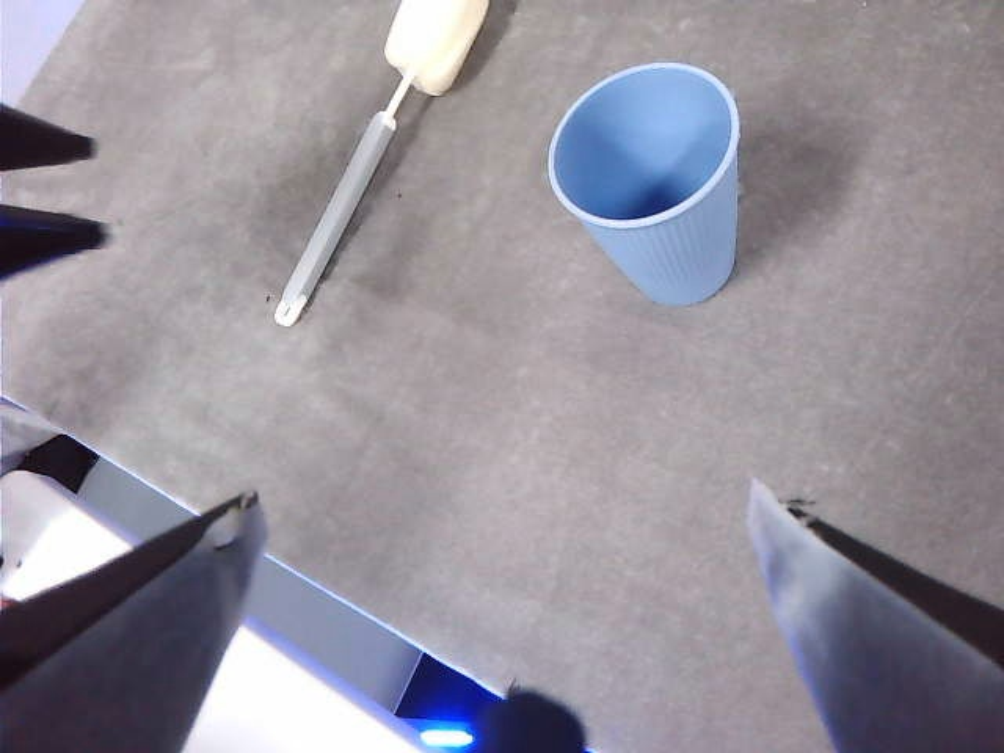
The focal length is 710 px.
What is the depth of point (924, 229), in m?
0.35
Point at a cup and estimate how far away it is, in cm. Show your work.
Location: (651, 179)
Opposite edges: (643, 65), (643, 294)
Span in the image = 294 − 65 = 229 px
Actual span ≈ 11.2 cm
Distance = focal length × actual span / span in the image = 710 × 11.2 / 229 = 34.7 cm
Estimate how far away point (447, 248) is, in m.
0.46
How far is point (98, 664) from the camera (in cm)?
7.3
